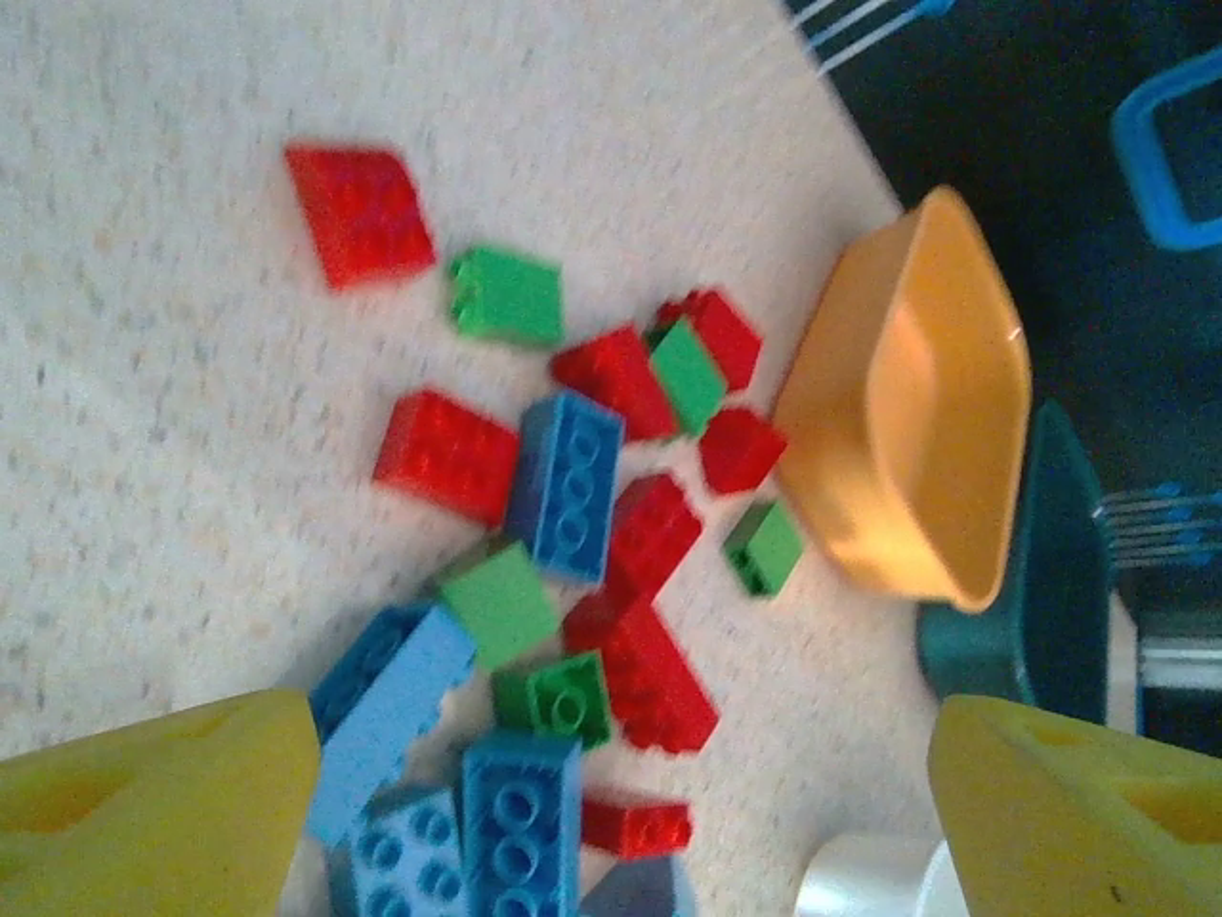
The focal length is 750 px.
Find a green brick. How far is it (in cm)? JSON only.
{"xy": [558, 698], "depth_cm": 24.5}
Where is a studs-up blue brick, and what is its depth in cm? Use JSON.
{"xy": [562, 497], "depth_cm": 26.2}
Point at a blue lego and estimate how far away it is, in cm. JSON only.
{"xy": [396, 868], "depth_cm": 19.6}
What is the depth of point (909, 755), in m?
0.443
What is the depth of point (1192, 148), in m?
0.468
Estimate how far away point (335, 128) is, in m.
0.247
